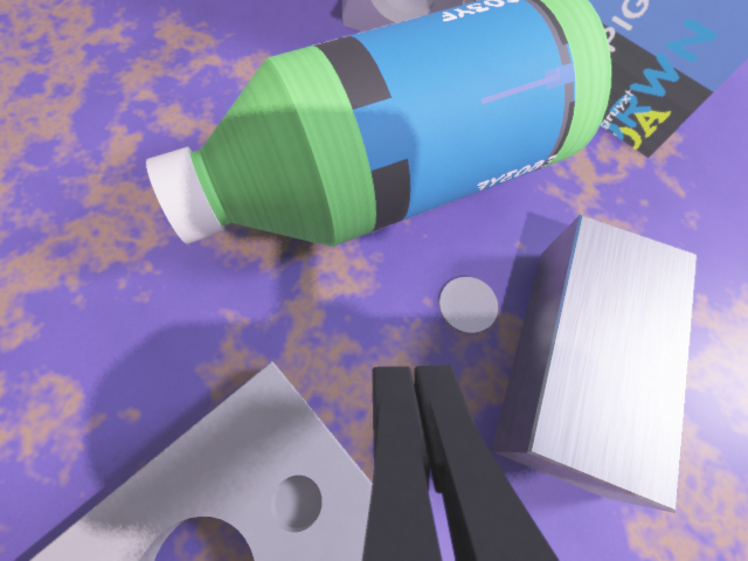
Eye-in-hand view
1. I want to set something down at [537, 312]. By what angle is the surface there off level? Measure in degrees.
90 degrees
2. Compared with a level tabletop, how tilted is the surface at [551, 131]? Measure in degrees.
69 degrees
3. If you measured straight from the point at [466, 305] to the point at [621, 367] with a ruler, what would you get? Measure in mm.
57 millimeters
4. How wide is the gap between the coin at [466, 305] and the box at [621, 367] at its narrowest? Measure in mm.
11 millimeters
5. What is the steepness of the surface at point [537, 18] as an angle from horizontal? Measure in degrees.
3 degrees
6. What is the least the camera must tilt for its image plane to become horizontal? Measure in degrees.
22 degrees
